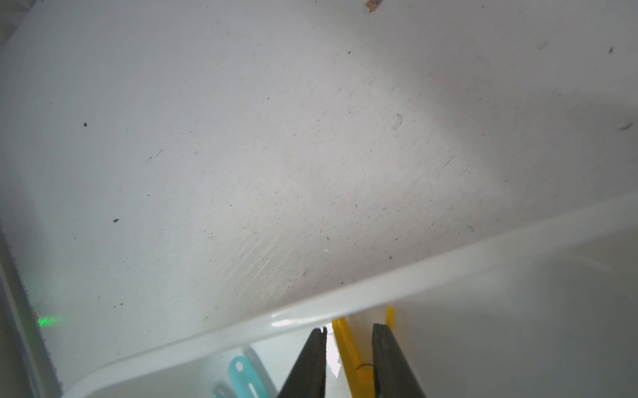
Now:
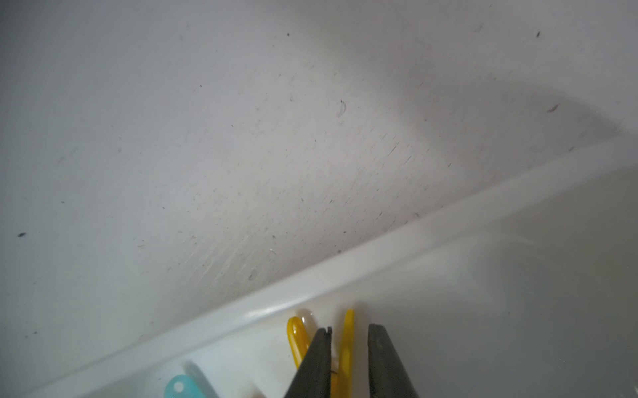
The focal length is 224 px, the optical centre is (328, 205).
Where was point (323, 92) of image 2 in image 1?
[380, 105]
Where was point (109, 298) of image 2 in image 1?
[182, 279]
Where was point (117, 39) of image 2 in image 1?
[198, 57]
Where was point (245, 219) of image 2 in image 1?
[302, 220]
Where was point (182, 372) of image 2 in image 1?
[241, 354]
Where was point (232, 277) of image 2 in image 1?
[288, 272]
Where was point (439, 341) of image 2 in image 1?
[489, 354]
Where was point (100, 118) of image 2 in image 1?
[181, 125]
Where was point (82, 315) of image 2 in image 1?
[160, 292]
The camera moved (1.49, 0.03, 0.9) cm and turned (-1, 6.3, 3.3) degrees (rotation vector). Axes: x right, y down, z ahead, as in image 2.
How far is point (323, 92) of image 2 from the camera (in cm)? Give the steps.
Match in image 1: (380, 105)
Lens distortion: small, but non-square pixels can throw off triangulation
Depth by eye ≈ 11.8 cm
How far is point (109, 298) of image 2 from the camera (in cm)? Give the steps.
Match in image 1: (182, 279)
Lens distortion: small, but non-square pixels can throw off triangulation
Depth by eye ≈ 12.1 cm
